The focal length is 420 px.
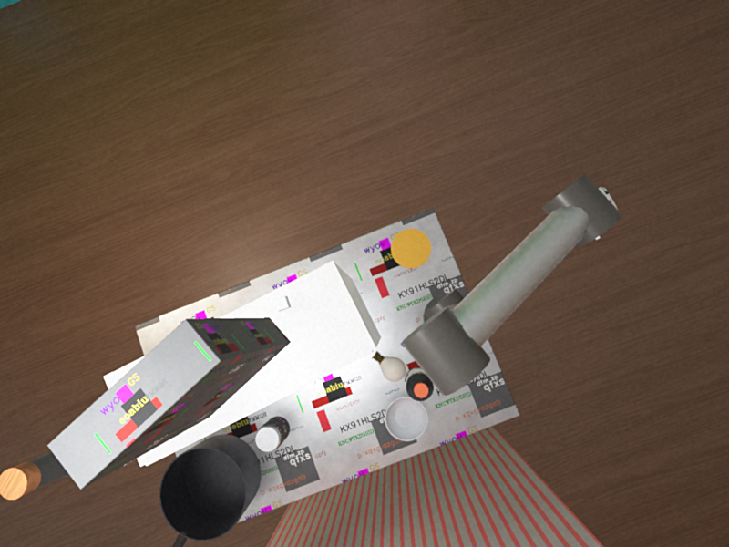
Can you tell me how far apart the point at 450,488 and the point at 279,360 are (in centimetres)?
84.8

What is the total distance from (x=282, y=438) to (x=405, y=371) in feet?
1.062

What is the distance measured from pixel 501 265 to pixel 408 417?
51.9 centimetres

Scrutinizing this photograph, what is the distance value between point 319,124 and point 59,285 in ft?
4.589

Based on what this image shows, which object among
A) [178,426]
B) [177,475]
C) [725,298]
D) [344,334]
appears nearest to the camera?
[178,426]

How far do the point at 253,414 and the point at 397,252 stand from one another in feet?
1.797

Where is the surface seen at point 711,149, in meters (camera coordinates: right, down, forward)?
(1.485, -0.533, 1.814)

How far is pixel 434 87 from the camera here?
1.919 metres

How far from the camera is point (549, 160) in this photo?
185.3cm

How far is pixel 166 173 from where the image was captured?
1959 mm

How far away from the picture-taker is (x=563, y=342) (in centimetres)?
177.4

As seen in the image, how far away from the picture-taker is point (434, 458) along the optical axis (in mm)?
1562

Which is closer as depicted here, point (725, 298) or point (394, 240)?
point (394, 240)

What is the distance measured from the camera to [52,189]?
6.519 feet

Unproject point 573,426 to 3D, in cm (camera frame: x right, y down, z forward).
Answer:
(85.9, 62.7, 173.9)

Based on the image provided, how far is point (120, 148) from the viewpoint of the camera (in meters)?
1.986

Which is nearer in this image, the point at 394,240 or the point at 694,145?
the point at 394,240

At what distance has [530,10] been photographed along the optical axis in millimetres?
1926

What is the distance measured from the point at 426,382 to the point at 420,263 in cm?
30.1

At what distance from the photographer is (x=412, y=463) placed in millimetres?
1593

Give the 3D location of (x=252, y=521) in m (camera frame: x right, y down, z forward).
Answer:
(-0.470, 1.041, 1.782)

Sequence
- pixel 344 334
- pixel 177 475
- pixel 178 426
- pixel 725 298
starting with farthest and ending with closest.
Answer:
pixel 725 298 → pixel 177 475 → pixel 344 334 → pixel 178 426
